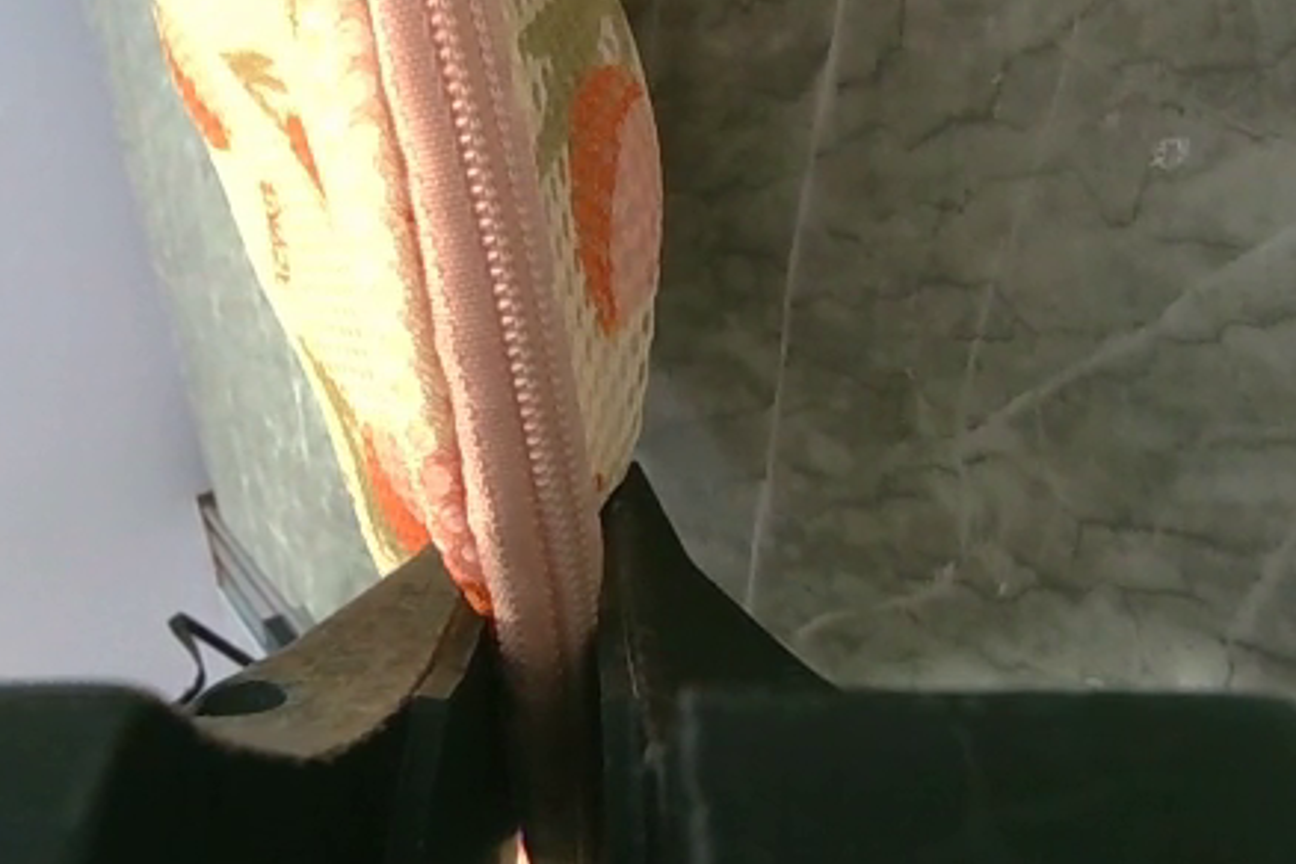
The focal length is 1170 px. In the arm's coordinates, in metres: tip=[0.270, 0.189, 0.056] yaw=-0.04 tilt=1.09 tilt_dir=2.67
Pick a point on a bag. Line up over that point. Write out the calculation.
Bag: at (397, 34)
Spot straight below the gripper: (838, 393)
Error right in the image ≈ 0.019 m (measured parallel to the ground, though from here the point appears left of the landing spot)
Error up in the image ≈ 0.065 m
Image right, in the arm's axes = (cos(yaw), sin(yaw)) = (cos(-0.04), sin(-0.04)) = (0.999, -0.040)
Image up, in the arm's axes = (-sin(yaw), cos(yaw)) = (0.040, 0.999)
Move = error right × image right + error up × image up = 0.019 × (0.999, -0.040) + 0.065 × (0.040, 0.999) = (0.022, 0.064) m
Target = tip + move = (0.270, 0.189) + (0.022, 0.064) = (0.292, 0.253) m
Distance to move = √(0.022² + 0.064²) = 0.068 m
Lined up before moving (within 0.02 m)? 0.068 ≥ 0.02, so no
